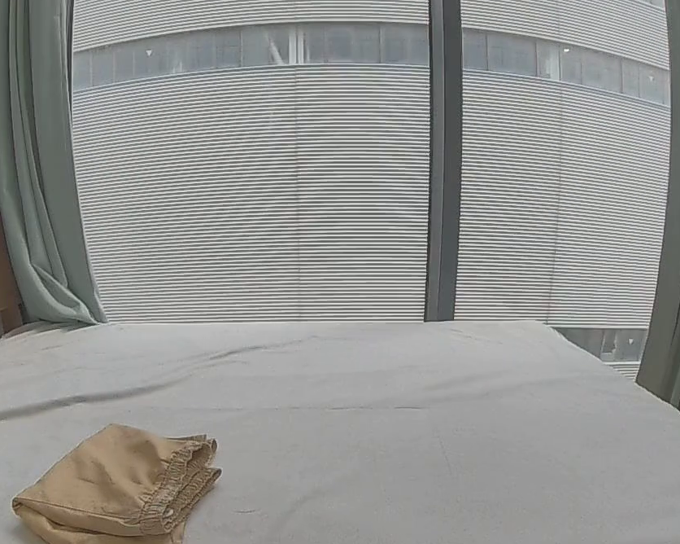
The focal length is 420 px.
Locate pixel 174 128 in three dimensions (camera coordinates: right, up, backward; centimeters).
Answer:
(-58.1, 52.8, -144.3)

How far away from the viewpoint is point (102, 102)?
4.608ft

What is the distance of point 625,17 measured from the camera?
1394mm

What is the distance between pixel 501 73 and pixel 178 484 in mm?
1578

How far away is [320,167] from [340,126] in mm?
164

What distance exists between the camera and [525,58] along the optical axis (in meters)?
1.422

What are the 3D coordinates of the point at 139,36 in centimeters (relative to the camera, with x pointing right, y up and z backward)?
(-71.9, 89.8, -140.4)

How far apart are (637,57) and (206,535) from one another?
6.591ft

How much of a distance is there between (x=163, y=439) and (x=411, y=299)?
1150 mm

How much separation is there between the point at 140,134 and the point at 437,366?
1.276 m

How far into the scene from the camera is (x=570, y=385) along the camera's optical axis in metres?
0.890

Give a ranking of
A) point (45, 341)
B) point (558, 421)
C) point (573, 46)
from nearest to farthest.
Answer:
point (558, 421) < point (45, 341) < point (573, 46)

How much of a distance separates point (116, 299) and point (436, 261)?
1.193 metres

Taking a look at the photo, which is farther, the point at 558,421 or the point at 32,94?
the point at 32,94

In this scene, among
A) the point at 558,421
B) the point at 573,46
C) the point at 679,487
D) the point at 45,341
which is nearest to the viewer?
the point at 679,487

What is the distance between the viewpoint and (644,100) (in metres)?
1.414

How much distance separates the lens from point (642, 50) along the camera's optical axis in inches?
54.84

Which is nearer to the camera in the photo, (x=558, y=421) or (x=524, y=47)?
(x=558, y=421)

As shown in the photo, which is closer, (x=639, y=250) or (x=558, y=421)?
(x=558, y=421)

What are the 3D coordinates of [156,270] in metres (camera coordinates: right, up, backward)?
(-0.670, 0.019, -1.477)

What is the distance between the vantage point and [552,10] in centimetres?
141.0

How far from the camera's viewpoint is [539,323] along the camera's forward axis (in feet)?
4.774

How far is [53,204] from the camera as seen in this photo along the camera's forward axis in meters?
1.326
